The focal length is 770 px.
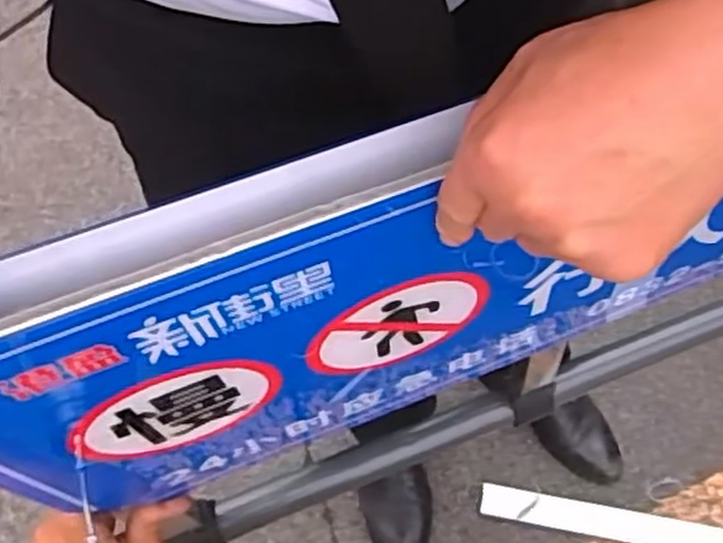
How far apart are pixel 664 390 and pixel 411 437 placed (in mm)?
617

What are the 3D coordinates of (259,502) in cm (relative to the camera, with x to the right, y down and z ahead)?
(-9.4, 21.7, 79.4)

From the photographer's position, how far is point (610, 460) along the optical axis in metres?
1.17

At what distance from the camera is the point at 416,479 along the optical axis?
1167 millimetres

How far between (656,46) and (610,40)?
18mm

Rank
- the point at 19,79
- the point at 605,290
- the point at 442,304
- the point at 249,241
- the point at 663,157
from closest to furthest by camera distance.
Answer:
1. the point at 663,157
2. the point at 249,241
3. the point at 442,304
4. the point at 605,290
5. the point at 19,79

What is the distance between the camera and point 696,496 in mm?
1151

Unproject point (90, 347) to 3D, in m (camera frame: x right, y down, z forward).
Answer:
(-0.116, 0.030, 0.355)

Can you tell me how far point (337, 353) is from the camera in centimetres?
45.9

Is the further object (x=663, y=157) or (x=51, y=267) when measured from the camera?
(x=51, y=267)

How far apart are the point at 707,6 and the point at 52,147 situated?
1.63 meters

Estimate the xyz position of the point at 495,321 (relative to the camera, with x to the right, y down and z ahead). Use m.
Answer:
(0.091, 0.031, 0.517)

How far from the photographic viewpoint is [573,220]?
27.2 centimetres

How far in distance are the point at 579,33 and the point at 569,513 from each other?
1.01 m

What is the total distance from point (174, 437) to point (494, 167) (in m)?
0.29

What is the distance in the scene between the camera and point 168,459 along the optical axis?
54.3 cm

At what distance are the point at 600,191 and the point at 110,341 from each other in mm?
220

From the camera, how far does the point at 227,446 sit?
54.2cm

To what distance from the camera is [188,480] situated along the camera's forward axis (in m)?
0.57

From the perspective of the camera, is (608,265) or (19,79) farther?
(19,79)

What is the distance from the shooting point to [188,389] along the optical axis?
43.2 cm

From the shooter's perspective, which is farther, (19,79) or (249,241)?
(19,79)

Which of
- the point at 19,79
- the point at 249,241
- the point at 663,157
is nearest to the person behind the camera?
the point at 663,157
